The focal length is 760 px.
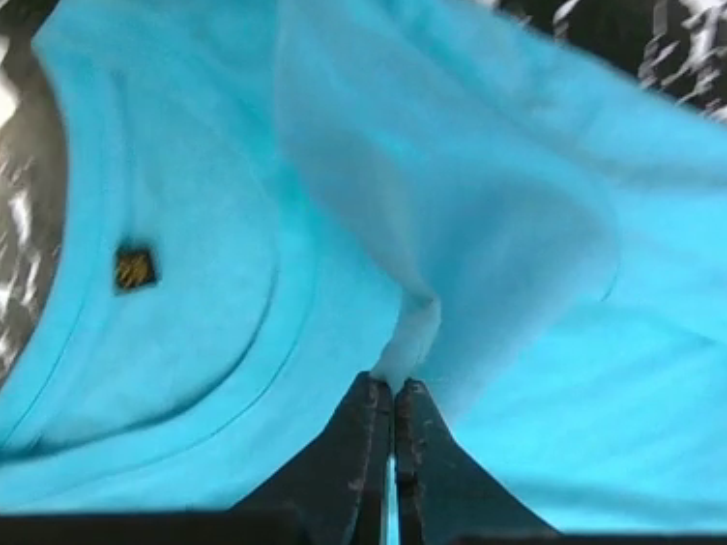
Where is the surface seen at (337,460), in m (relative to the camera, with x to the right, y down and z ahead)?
(-0.003, 0.024, 0.097)

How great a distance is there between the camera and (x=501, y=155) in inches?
11.15

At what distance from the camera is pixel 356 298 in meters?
0.314

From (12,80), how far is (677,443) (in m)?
0.334

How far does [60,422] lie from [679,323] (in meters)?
0.275

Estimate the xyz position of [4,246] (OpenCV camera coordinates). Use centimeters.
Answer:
(-13.0, -0.9, 27.9)

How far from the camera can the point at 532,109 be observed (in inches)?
11.93

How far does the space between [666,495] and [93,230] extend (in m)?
0.300

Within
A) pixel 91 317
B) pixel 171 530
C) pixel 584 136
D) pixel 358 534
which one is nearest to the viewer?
pixel 171 530

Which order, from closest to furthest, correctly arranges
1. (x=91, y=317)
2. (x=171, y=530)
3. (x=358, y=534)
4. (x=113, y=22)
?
(x=171, y=530), (x=358, y=534), (x=113, y=22), (x=91, y=317)

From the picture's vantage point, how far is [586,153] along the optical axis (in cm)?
31.1

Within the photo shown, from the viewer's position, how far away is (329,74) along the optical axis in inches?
10.66

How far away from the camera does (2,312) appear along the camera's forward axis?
0.285 meters

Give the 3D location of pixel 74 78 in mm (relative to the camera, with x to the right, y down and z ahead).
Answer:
(-101, -68, 270)

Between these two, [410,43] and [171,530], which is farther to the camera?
[410,43]

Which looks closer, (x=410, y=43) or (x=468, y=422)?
(x=410, y=43)

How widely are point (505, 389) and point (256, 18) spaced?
0.188 meters

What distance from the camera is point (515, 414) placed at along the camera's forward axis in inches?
13.52

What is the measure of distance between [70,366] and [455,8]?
0.200 metres

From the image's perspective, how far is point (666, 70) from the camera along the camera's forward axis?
1.054 ft

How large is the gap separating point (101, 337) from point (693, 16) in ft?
0.911

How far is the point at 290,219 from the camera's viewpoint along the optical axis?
0.983ft

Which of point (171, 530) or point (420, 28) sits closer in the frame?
point (171, 530)
